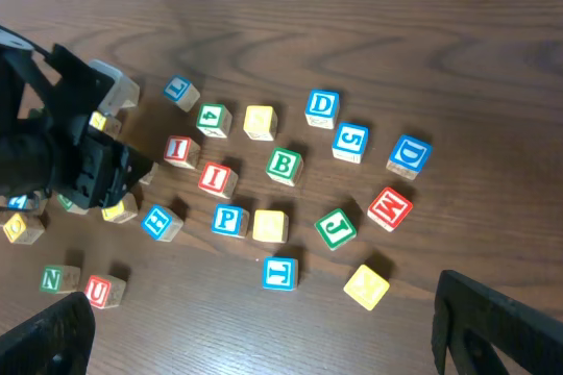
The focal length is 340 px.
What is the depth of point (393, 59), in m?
0.381
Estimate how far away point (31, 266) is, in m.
0.454
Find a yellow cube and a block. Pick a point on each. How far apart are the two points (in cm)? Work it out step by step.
Yellow cube: pixel (367, 286), depth ≈ 30.7 cm
Block: pixel (391, 207), depth ≈ 31.6 cm
Offset across the image ≈ 7.6 cm
Depth offset = 31.6 - 30.7 = 0.9 cm
Straight-line distance = √(offset across the image² + depth offset²) = √(7.6² + 0.9²) = 7.7 cm
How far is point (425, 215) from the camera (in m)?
0.334
